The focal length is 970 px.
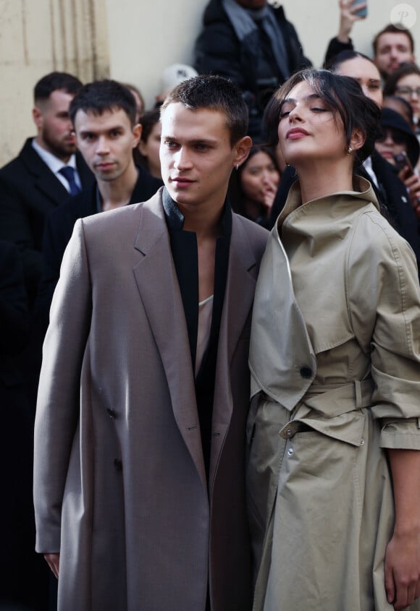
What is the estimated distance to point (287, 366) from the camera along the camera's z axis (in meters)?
2.67

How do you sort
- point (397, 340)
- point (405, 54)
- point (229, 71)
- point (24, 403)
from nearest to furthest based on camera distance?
1. point (397, 340)
2. point (24, 403)
3. point (229, 71)
4. point (405, 54)

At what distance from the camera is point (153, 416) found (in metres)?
2.77

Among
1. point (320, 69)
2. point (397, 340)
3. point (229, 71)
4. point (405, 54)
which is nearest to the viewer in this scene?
point (397, 340)

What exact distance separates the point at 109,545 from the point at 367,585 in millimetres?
750

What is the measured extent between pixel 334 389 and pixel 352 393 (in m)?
0.05

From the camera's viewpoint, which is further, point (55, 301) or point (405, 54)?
point (405, 54)

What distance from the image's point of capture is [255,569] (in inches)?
113

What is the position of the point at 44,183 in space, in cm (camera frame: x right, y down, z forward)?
(-84, -62, 491)

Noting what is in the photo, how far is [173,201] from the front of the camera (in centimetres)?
292

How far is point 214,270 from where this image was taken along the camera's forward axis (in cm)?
294

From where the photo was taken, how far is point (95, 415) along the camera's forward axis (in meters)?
2.81

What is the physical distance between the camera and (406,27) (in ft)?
30.0

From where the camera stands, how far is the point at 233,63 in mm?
6516

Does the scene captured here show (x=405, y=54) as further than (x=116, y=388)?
Yes

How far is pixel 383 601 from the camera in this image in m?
2.62

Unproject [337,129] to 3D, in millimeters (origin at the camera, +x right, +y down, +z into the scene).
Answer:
(371, -514, 2838)

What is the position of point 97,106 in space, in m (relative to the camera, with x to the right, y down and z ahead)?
(-0.52, -0.92, 4.52)

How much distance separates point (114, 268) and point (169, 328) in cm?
23

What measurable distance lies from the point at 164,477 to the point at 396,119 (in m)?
3.10

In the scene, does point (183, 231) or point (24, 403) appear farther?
point (24, 403)

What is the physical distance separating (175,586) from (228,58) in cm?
453

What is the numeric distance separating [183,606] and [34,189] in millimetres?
2670
